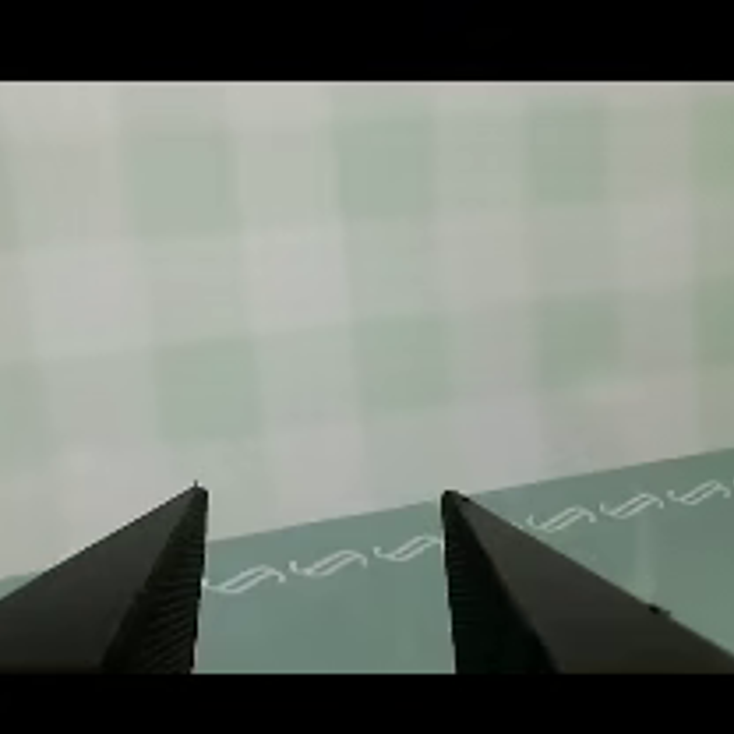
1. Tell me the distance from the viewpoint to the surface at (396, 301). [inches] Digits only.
13.1
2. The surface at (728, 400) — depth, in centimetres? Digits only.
38.2
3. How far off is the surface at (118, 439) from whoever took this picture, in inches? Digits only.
12.0
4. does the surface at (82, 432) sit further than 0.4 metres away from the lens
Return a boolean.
False
